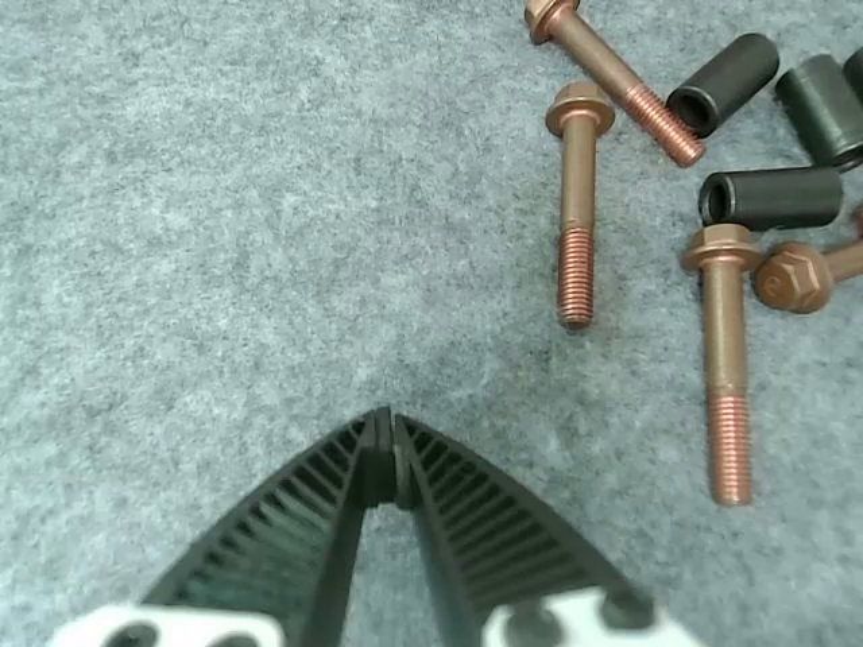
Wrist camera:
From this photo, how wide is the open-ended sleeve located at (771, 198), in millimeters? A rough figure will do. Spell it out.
sixteen millimetres
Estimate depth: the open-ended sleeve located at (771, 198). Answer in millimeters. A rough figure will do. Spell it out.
one hundred seventy-two millimetres
